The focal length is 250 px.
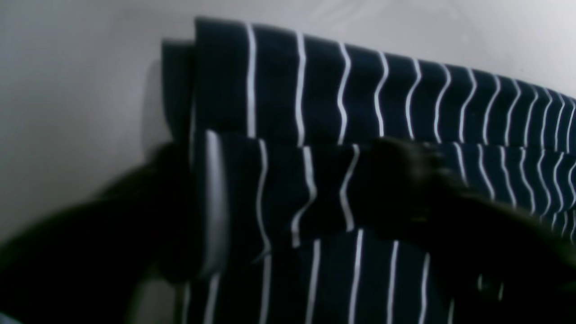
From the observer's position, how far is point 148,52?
0.334 feet

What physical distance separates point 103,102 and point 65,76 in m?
0.02

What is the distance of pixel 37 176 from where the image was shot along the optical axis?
89 mm

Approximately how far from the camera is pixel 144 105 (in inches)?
3.93

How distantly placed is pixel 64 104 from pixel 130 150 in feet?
0.09

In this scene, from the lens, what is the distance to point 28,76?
88 millimetres

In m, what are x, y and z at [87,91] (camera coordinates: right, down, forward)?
(-0.080, -0.029, 0.095)

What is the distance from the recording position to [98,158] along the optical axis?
0.314 feet

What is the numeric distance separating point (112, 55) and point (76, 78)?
16 millimetres

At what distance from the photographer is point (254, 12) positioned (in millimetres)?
118

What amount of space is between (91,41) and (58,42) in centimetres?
1.1

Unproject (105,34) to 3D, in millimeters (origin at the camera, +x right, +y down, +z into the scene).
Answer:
(-75, -52, 97)

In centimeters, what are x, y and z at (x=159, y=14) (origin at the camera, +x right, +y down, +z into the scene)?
(-5.7, -6.5, 10.4)

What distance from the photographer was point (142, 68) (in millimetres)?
101

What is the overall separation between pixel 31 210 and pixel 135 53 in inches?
2.80

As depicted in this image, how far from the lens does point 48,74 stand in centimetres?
9.0

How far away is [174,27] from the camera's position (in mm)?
104
